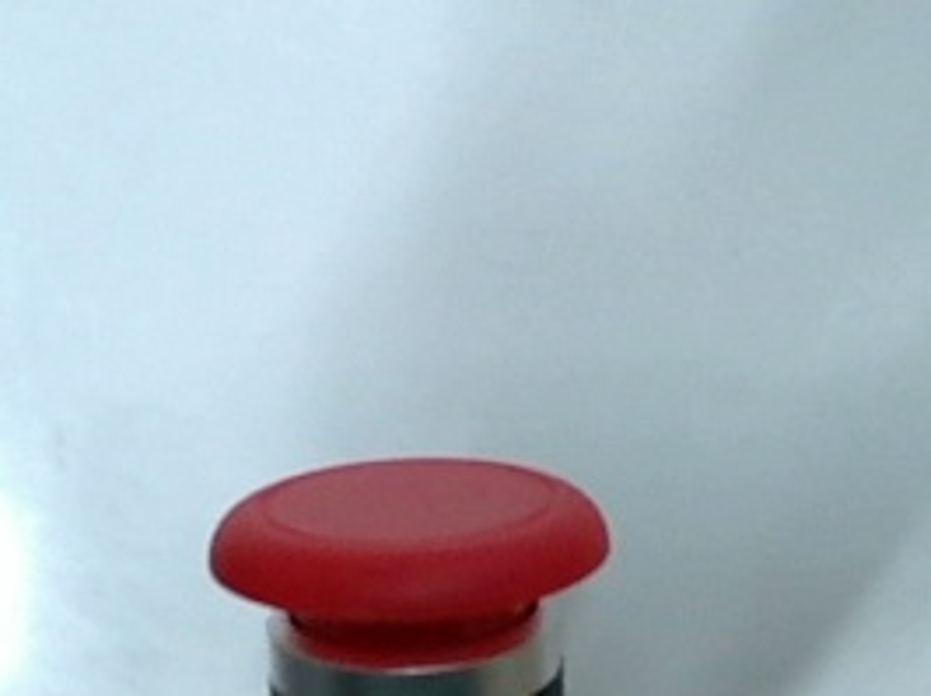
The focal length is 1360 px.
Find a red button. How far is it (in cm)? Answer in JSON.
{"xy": [400, 561], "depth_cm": 12.8}
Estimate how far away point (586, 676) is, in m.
0.198
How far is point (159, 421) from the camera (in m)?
0.188
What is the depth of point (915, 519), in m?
0.192
